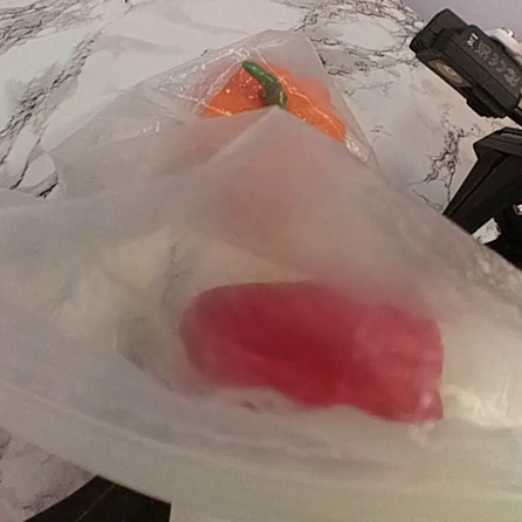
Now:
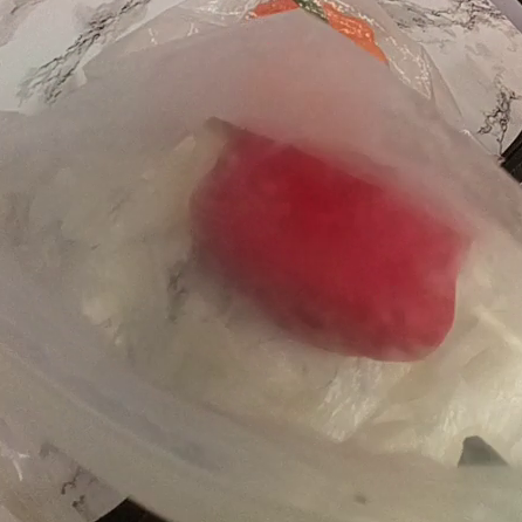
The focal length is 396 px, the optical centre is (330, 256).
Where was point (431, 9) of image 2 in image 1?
[374, 50]
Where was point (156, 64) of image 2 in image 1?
[86, 147]
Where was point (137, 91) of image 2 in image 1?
[69, 179]
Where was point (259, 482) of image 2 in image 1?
out of view
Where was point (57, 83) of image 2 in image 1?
out of view
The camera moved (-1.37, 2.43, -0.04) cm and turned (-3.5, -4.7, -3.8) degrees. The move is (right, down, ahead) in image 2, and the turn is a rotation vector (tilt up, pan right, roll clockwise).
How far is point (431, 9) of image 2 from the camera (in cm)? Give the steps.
Match in image 1: (374, 50)
Lens distortion: too large to triangulate
Estimated depth: about 30.2 cm
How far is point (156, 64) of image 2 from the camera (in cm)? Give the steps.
Match in image 1: (86, 147)
Lens distortion: too large to triangulate
Estimated depth: about 16.4 cm
